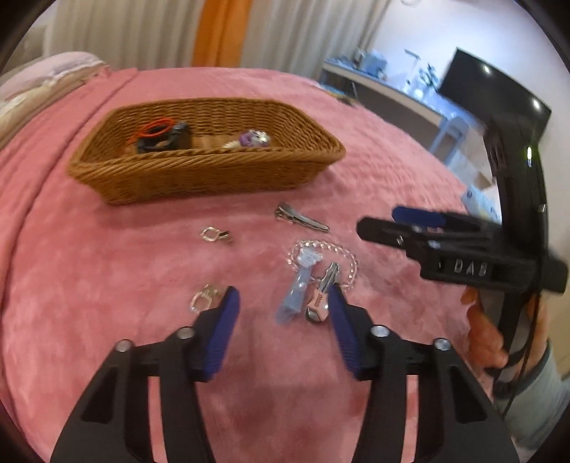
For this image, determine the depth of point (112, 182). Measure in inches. 5.4in
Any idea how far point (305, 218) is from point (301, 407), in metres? 0.167m
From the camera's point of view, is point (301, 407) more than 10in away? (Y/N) N
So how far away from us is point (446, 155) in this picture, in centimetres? 135.4cm
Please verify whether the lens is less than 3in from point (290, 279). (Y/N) N
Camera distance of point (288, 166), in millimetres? 207mm
